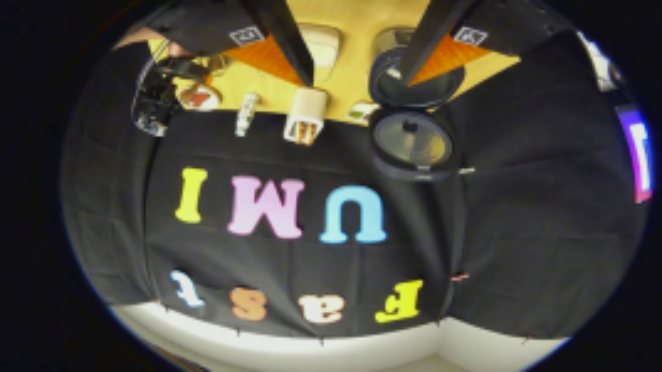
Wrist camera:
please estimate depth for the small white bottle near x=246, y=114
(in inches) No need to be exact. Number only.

26

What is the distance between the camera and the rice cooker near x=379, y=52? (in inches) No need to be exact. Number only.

13

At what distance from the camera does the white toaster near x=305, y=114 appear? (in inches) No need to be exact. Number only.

25

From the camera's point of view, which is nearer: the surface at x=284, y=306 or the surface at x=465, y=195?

surface at x=284, y=306

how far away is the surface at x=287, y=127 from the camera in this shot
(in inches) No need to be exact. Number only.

28

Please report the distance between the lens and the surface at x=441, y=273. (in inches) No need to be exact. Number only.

39

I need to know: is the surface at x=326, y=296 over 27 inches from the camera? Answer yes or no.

Yes.

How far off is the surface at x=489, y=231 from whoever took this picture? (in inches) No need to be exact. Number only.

31

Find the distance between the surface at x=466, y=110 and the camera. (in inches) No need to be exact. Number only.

36

